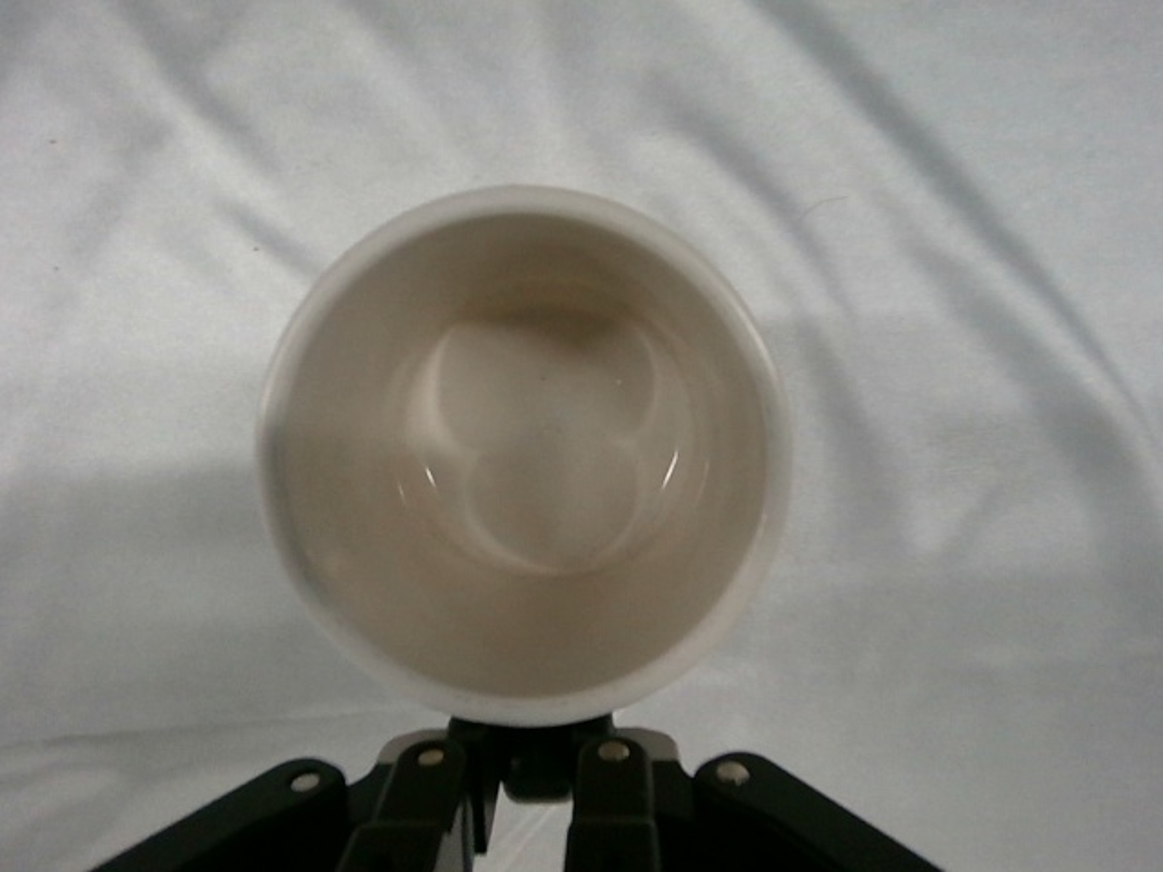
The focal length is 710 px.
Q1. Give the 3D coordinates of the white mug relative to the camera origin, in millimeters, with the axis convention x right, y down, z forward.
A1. -16, -1, 199

